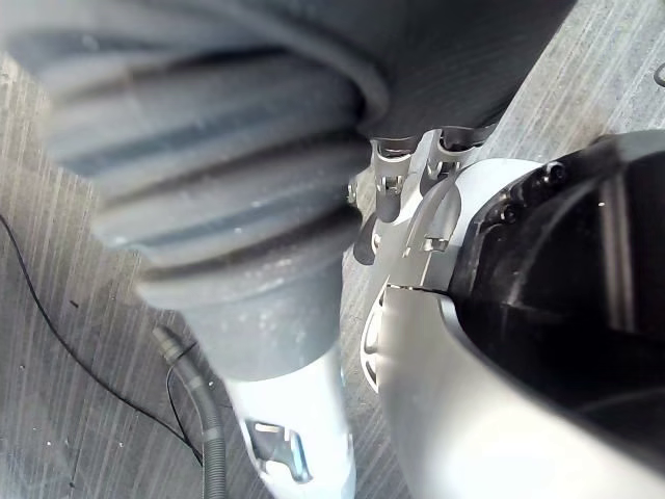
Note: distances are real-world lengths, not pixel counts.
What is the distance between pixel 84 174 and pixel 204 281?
2.8 cm

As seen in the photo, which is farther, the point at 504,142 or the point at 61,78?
the point at 504,142

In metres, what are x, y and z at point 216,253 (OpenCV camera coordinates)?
(-0.022, -0.002, 0.064)

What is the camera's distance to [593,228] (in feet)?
0.424

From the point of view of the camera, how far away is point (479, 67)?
87 mm

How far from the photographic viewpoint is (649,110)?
549 mm

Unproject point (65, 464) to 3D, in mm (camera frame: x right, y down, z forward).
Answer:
(-781, 608, 938)

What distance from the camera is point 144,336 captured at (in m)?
0.812

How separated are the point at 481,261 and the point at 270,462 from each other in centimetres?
12.7

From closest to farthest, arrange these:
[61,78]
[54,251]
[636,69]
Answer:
1. [61,78]
2. [636,69]
3. [54,251]

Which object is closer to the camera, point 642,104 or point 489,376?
point 489,376

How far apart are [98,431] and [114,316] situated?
0.360m

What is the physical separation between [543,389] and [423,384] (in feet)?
0.102

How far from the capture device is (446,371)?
0.090 m

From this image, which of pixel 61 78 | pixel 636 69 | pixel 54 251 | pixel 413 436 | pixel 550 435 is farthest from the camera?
pixel 54 251

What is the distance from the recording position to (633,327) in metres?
0.118

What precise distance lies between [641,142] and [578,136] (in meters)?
0.593

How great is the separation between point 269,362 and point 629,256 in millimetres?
143

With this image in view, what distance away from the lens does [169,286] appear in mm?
60

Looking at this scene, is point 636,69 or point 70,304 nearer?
point 636,69

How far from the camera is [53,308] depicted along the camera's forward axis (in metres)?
0.861

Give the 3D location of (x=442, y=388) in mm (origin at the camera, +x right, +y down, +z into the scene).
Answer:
(33, 35, 89)

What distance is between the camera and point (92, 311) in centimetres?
83.4
